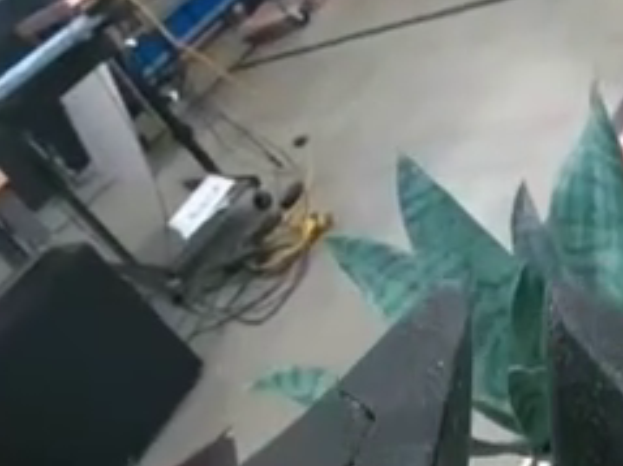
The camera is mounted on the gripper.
Between the spot at (358, 264) and the spot at (35, 225), how far is it?
a) 12.1 feet b) 8.5 feet

b) 8.5 feet

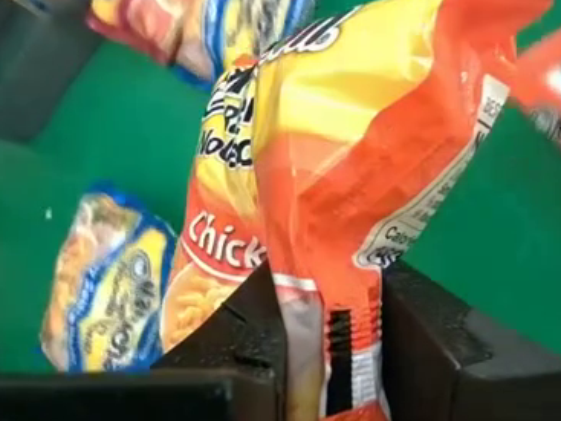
Between the spot at (294, 417) and the spot at (103, 163), how far is it?
a) 0.2 feet b) 1.2 feet c) 0.7 feet d) 0.4 feet

b) 1.2 feet

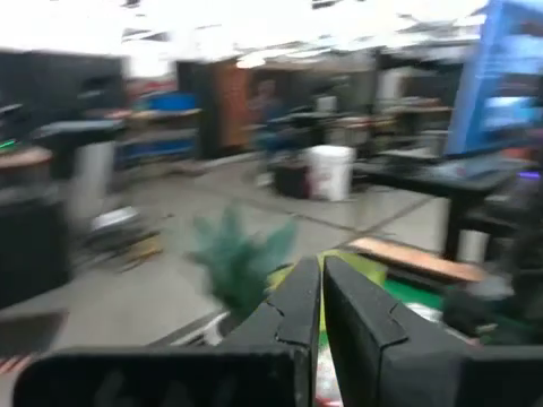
Between the spot at (76, 77) and the spot at (319, 75), how far is it?
a) 14.8 feet b) 9.8 feet

b) 9.8 feet

